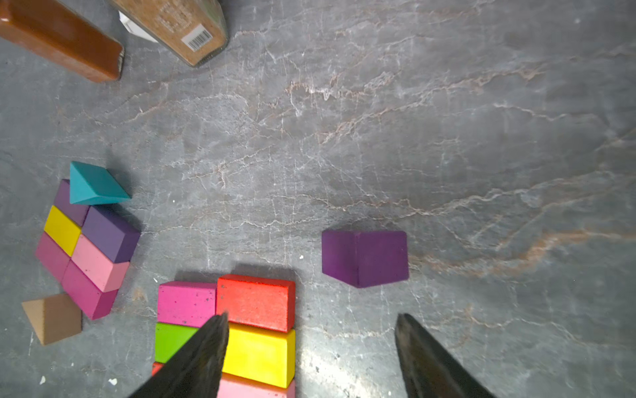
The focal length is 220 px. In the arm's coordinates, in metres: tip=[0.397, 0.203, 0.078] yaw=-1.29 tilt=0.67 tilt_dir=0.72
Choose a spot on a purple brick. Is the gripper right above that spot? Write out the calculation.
Purple brick: pixel (365, 259)
Spot straight below the gripper: (342, 287)
Error right in the image ≈ 0.019 m
Error up in the image ≈ 0.023 m
Image right, in the arm's axes = (cos(yaw), sin(yaw)) = (cos(-1.29), sin(-1.29)) = (0.277, -0.961)
Image up, in the arm's axes = (-sin(yaw), cos(yaw)) = (0.961, 0.277)
Move = error right · image right + error up · image up = 0.019 · (0.277, -0.961) + 0.023 · (0.961, 0.277) = (0.027, -0.012) m
Target = tip + move = (0.397, 0.203) + (0.027, -0.012) = (0.424, 0.191) m
Length of the move = √(0.027² + (-0.012)²) = 0.030 m
Lined up (within 0.02 m)? 0.030 ≥ 0.02, so no
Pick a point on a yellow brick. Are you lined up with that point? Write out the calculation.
Yellow brick: pixel (261, 350)
Spot straight below the gripper: (342, 287)
Error right in the image ≈ -0.056 m
Error up in the image ≈ -0.041 m
Image right, in the arm's axes = (cos(yaw), sin(yaw)) = (cos(-1.29), sin(-1.29)) = (0.277, -0.961)
Image up, in the arm's axes = (-sin(yaw), cos(yaw)) = (0.961, 0.277)
Move = error right · image right + error up · image up = -0.056 · (0.277, -0.961) + (-0.041) · (0.961, 0.277) = (-0.055, 0.042) m
Target = tip + move = (0.397, 0.203) + (-0.055, 0.042) = (0.342, 0.245) m
Length of the move = √((-0.055)² + 0.042²) = 0.069 m
Lined up (within 0.02 m)? 0.069 ≥ 0.02, so no
